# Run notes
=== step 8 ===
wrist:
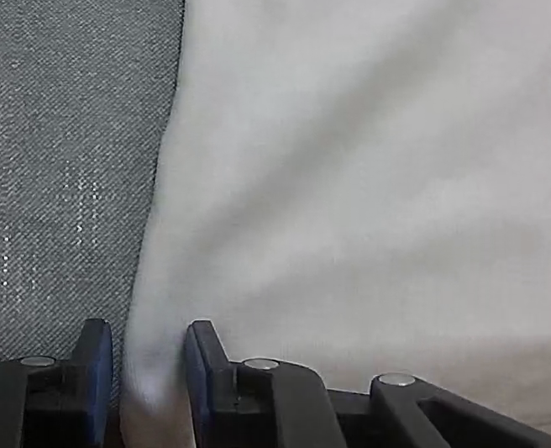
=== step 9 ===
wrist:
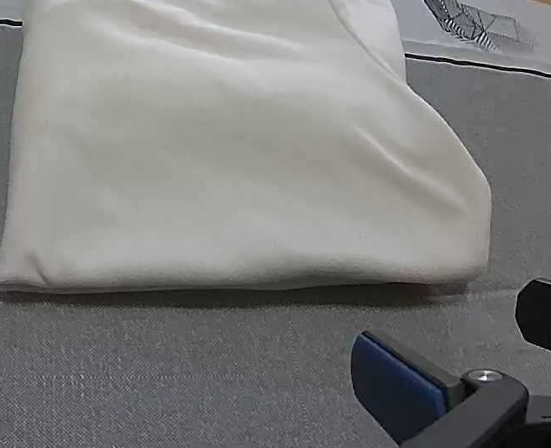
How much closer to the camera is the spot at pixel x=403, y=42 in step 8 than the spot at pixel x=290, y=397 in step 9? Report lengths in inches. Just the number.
2.6
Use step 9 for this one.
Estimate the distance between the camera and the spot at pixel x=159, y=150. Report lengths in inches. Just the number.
11.5
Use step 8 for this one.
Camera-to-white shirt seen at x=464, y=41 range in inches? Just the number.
8.7
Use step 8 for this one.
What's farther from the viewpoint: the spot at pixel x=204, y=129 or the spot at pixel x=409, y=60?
spot at pixel x=409, y=60
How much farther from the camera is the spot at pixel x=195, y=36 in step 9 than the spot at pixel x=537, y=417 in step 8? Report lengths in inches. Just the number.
4.7
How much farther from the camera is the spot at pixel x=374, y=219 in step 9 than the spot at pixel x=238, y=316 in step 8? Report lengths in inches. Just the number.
5.4
